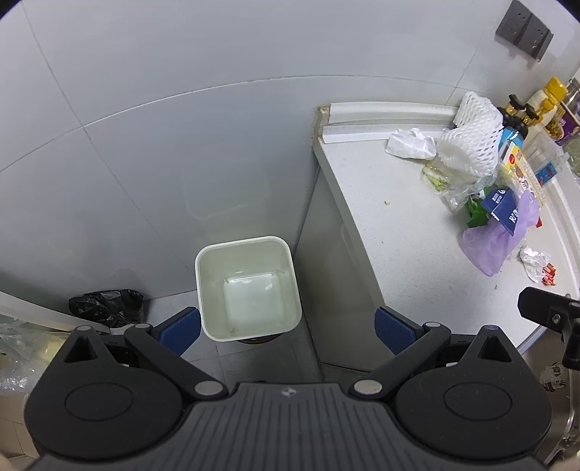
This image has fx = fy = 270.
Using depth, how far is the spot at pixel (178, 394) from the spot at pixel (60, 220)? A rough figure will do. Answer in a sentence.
I get 20 inches.
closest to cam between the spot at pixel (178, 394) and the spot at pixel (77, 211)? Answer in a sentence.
It looks like the spot at pixel (178, 394) is nearer.
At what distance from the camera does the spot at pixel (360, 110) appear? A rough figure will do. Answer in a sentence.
The spot at pixel (360, 110) sits about 15 inches away.
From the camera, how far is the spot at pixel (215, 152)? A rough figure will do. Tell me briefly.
Approximately 15 inches.
